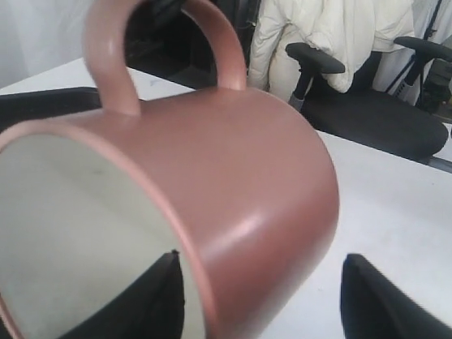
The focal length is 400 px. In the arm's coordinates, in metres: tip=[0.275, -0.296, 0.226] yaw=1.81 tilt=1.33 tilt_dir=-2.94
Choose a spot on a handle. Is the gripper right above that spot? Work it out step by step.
Handle: at (109, 15)
Where the gripper would land: (264, 281)
Offset right in the picture ≈ -0.053 m
Offset up in the picture ≈ 0.043 m
Picture right, in the arm's axes = (cos(yaw), sin(yaw)) = (cos(1.81), sin(1.81)) = (-0.237, 0.972)
Picture up, in the arm's axes = (-sin(yaw), cos(yaw)) = (-0.972, -0.237)
Move = offset right × picture right + offset up × picture up = -0.053 × (-0.237, 0.972) + 0.043 × (-0.972, -0.237) = (-0.029, -0.062) m
New position = tip + move = (0.275, -0.296) + (-0.029, -0.062) = (0.246, -0.358) m
Length of the move = √((-0.029)² + (-0.062)²) = 0.068 m
Lined up (within 0.02 m)? 0.068 ≥ 0.02, so no
